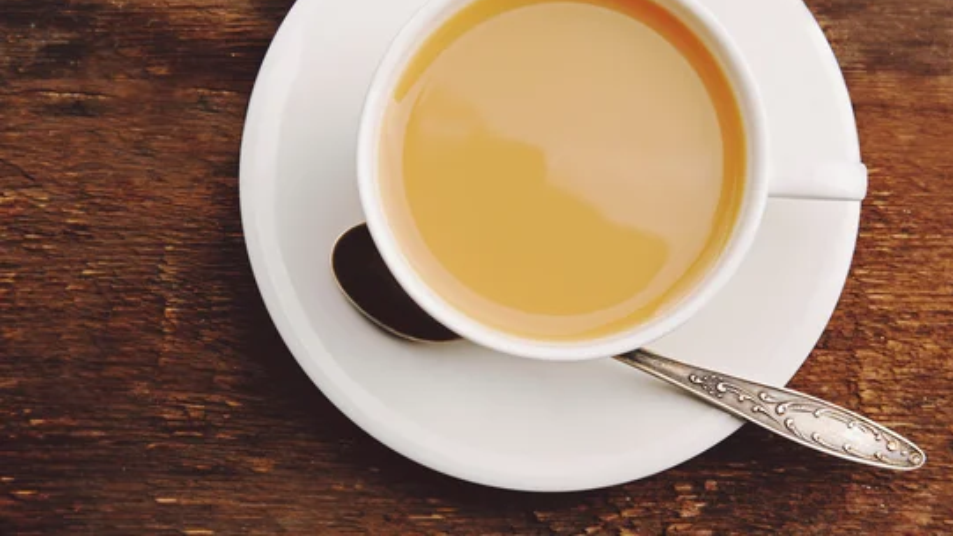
Input: 2 cm wide hole, the cup handle near (820, 182) pass or not
Output: Yes.
Input: What distance is there between the white saucer near (478, 381) and the white teacup near (753, 127)?
Output: 9.4 cm.
